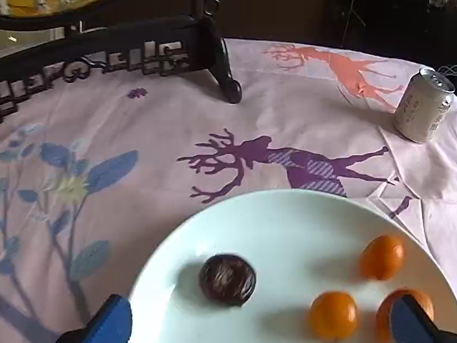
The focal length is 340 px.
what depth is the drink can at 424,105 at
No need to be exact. 0.38 m
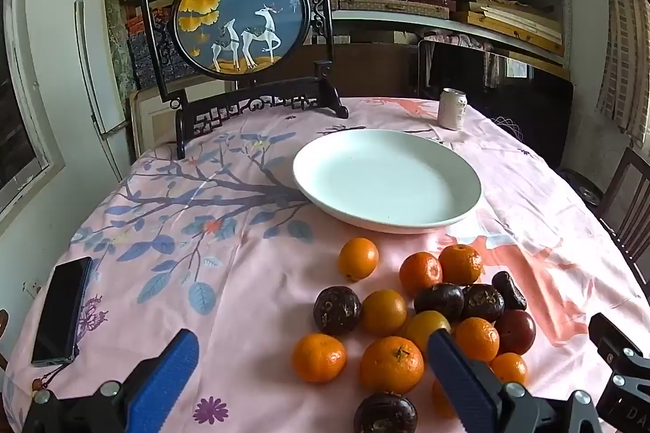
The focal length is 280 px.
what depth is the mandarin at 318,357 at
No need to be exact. 0.18 m
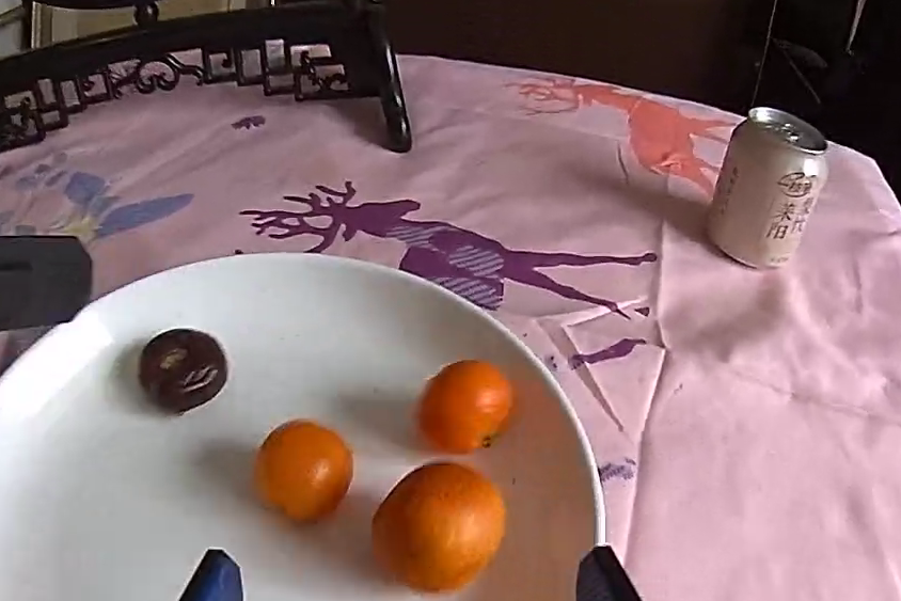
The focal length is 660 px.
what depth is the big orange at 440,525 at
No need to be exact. 0.20 m
